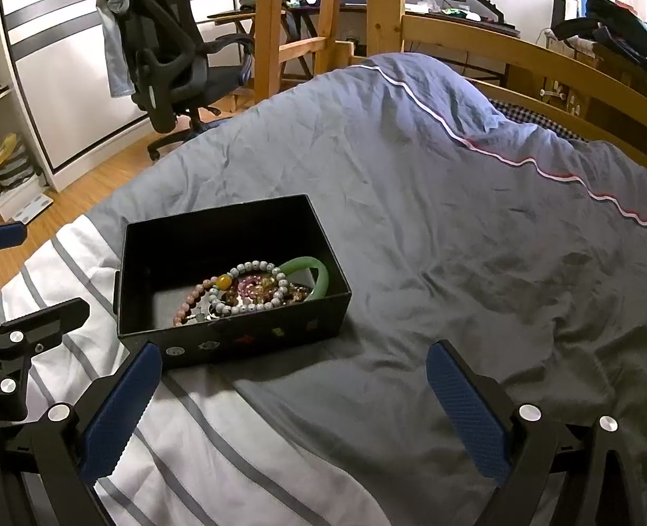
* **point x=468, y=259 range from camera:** 32.6 cm
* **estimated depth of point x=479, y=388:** 8.0 cm
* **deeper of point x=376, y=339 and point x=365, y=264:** point x=365, y=264
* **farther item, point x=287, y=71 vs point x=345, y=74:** point x=287, y=71
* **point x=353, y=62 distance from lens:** 80.4 cm
